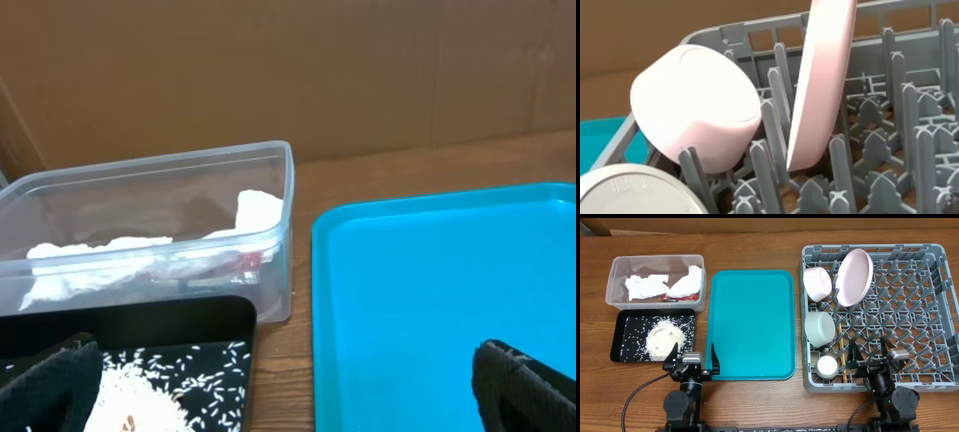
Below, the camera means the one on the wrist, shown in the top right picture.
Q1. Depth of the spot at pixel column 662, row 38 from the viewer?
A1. About 65.0 cm.

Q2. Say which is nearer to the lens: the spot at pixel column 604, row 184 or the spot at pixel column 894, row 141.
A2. The spot at pixel column 604, row 184.

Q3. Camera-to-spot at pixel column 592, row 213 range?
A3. About 20.6 cm.

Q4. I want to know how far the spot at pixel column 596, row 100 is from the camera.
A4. About 61.7 cm.

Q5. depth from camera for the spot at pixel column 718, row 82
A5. About 35.7 cm.

